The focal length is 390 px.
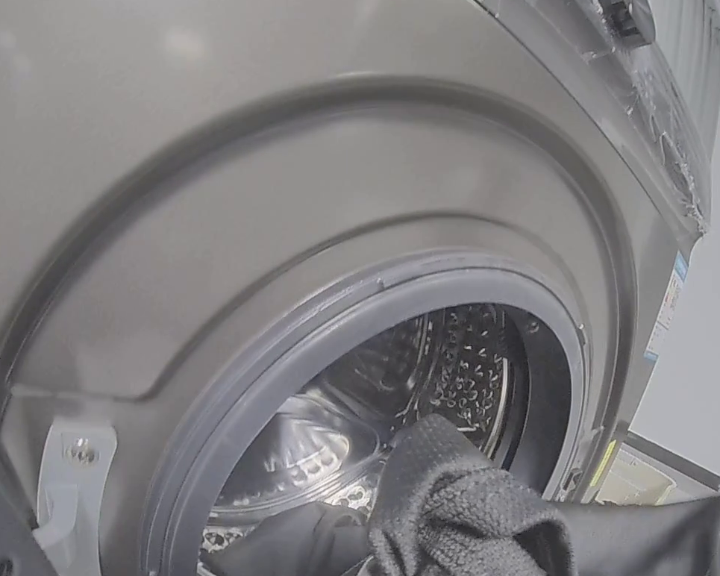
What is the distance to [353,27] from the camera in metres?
0.12

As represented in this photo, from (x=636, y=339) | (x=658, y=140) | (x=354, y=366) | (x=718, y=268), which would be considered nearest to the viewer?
(x=658, y=140)

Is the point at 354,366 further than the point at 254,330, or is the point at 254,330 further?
the point at 354,366

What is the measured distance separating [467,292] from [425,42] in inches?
4.07

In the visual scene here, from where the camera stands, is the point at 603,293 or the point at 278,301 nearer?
the point at 278,301

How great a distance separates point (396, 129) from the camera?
14.0 centimetres

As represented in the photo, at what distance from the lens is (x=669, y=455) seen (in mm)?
1760

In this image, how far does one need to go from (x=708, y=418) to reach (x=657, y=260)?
7.748 feet

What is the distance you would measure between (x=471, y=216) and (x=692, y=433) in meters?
2.59

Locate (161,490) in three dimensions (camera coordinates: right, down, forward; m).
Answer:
(-0.074, 0.070, 0.121)

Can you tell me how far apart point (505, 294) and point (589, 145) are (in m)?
0.10

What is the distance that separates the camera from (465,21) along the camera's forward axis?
0.13m

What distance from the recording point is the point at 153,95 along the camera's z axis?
0.309ft

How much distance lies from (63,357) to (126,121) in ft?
0.22

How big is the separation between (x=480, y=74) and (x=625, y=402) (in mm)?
339

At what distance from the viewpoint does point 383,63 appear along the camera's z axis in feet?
0.40

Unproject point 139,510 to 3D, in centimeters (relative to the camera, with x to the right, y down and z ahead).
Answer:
(-8.4, 7.8, 11.9)

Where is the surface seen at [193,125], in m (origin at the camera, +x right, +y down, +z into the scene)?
(-0.046, -0.045, 0.101)

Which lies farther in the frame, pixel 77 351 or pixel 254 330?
pixel 254 330

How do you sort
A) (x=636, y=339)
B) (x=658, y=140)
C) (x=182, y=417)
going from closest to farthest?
(x=182, y=417) < (x=658, y=140) < (x=636, y=339)

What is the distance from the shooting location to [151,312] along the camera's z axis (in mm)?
113

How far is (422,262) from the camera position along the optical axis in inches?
6.19

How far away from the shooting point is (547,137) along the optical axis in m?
0.17
